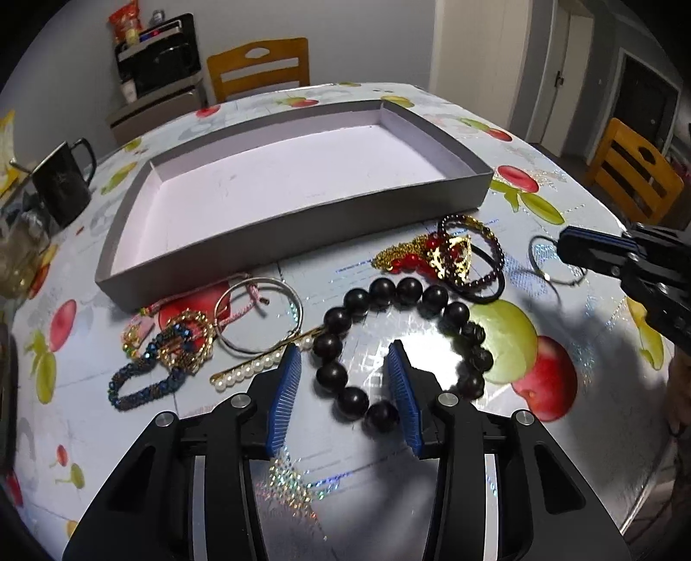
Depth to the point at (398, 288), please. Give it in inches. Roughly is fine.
6
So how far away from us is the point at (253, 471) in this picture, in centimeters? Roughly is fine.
9
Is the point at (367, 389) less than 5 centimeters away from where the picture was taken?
no
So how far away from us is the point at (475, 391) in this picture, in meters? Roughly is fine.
0.11
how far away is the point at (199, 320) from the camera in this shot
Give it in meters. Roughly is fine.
0.14
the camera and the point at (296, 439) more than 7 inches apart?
no
